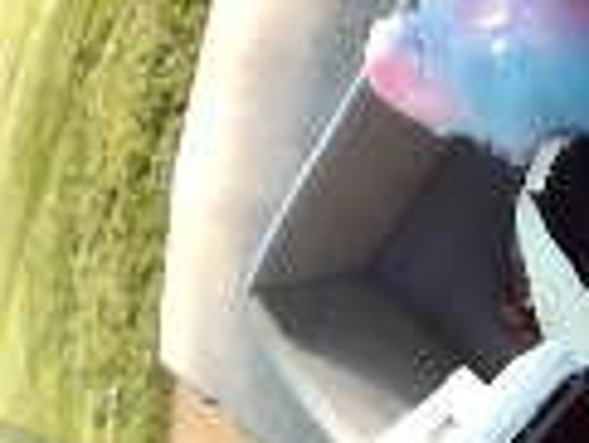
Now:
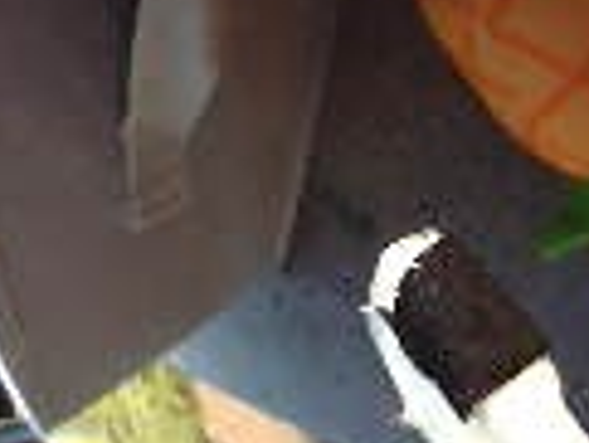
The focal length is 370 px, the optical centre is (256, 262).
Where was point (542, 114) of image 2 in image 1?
moved
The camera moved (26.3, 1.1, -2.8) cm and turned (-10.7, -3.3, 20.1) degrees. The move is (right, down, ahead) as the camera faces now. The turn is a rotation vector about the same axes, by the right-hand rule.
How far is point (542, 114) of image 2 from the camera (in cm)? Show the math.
Match in image 1: it moved, so can't triangulate
Depth ≈ 6.3 cm
